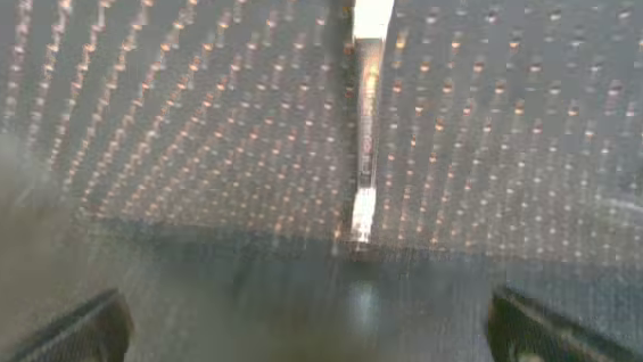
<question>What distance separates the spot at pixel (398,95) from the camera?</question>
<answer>about 8.1 inches</answer>
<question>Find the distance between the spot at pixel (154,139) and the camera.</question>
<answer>about 10.4 inches</answer>
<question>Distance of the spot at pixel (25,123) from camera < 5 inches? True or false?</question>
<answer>false</answer>
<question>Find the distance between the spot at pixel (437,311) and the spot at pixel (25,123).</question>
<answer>about 13.7 inches</answer>
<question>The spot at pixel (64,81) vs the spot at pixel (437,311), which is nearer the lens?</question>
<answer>the spot at pixel (64,81)</answer>
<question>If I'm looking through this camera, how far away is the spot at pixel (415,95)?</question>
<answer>about 8.0 inches</answer>
